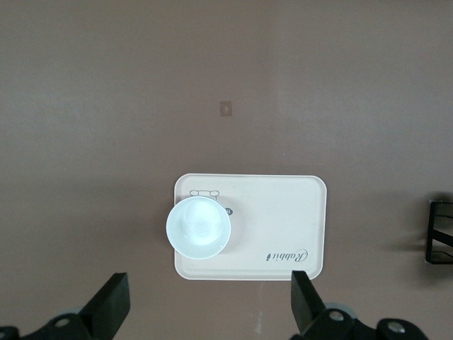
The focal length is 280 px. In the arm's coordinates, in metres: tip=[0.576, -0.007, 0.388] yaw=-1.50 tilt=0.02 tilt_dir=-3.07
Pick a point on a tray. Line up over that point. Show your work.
Tray: at (276, 212)
Where the gripper would land: (223, 182)
Error right in the picture ≈ 0.107 m
Error up in the picture ≈ -0.063 m
Picture right, in the arm's axes = (cos(yaw), sin(yaw)) = (cos(-1.50), sin(-1.50)) = (0.071, -0.997)
Picture up, in the arm's axes = (-sin(yaw), cos(yaw)) = (0.997, 0.071)
Move = error right · picture right + error up · picture up = 0.107 · (0.071, -0.997) + (-0.063) · (0.997, 0.071) = (-0.055, -0.111) m
Goal = tip + move = (0.576, -0.007) + (-0.055, -0.111) = (0.521, -0.118) m
Distance to move = √((-0.055)² + (-0.111)²) = 0.124 m
Lined up before moving (within 0.02 m)? 0.124 ≥ 0.02, so no
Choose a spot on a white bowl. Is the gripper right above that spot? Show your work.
White bowl: at (199, 226)
Where the gripper would land: (223, 182)
Error right in the picture ≈ -0.051 m
Error up in the picture ≈ -0.084 m
Picture right, in the arm's axes = (cos(yaw), sin(yaw)) = (cos(-1.50), sin(-1.50)) = (0.071, -0.997)
Picture up, in the arm's axes = (-sin(yaw), cos(yaw)) = (0.997, 0.071)
Move = error right · picture right + error up · picture up = -0.051 · (0.071, -0.997) + (-0.084) · (0.997, 0.071) = (-0.087, 0.045) m
Goal = tip + move = (0.576, -0.007) + (-0.087, 0.045) = (0.489, 0.038) m
Distance to move = √((-0.087)² + 0.045²) = 0.098 m
Lined up (within 0.02 m)? 0.098 ≥ 0.02, so no
